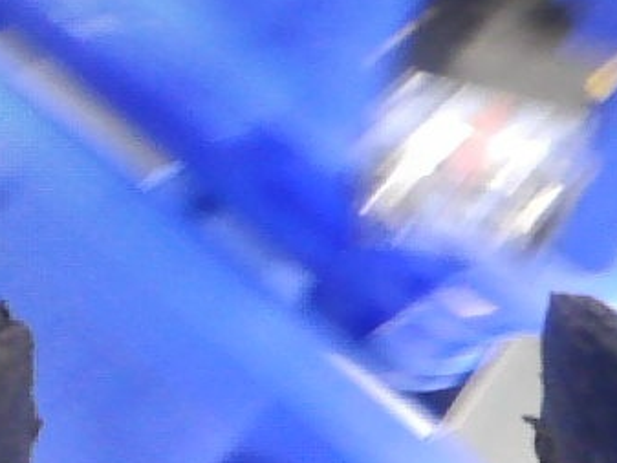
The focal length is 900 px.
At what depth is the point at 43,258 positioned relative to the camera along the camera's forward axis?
356 millimetres

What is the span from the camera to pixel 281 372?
24.1 cm

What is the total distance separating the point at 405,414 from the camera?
244mm

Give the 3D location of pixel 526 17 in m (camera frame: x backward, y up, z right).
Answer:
(-0.182, 0.043, 0.044)

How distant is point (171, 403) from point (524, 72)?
0.714 feet

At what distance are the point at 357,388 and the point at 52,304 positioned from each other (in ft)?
0.52

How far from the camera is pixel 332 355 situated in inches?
9.59

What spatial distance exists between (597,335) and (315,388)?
5.75 inches

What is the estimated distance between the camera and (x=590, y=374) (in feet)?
0.34

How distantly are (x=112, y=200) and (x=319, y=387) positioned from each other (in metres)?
0.07

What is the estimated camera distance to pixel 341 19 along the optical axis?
1.410 ft

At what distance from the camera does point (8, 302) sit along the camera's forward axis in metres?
0.35

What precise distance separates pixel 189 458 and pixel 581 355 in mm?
265

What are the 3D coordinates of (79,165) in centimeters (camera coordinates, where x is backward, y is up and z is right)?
(-24.2, 1.8, -6.2)

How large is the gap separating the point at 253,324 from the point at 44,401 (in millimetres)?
139

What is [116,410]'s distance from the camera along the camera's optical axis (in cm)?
34.8

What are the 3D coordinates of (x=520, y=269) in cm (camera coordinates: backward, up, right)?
(-25.1, -1.0, 5.8)

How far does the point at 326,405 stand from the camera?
242mm
